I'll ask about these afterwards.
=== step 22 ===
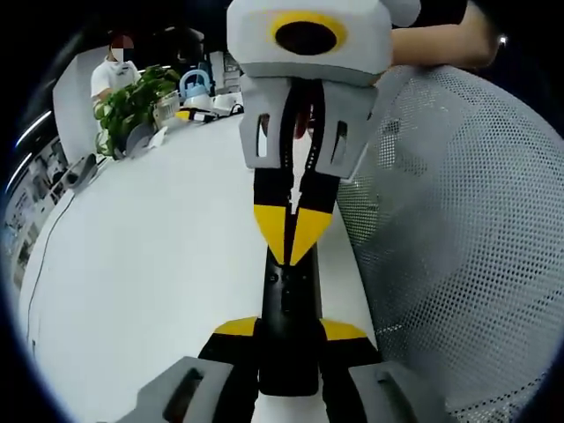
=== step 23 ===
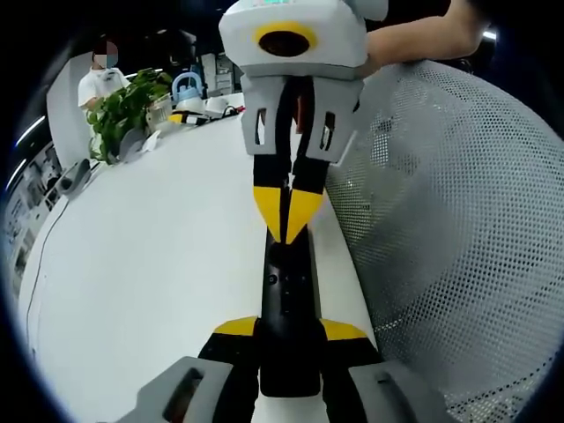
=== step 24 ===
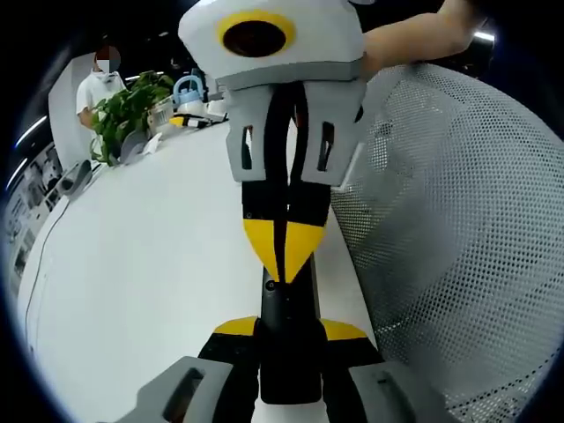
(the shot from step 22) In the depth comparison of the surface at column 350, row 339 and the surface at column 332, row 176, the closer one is the surface at column 350, row 339.
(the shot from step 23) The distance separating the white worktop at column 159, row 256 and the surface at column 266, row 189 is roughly 140 millimetres.
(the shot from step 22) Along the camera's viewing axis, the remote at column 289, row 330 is 94 millimetres out.
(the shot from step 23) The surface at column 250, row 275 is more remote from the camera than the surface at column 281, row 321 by 46 millimetres.
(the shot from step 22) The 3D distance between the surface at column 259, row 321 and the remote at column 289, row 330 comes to 19 millimetres.
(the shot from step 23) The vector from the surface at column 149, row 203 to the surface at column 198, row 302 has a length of 191 millimetres.
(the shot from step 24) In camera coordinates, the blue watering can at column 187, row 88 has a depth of 457 millimetres.
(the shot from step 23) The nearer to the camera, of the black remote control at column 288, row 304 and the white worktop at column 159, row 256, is the black remote control.
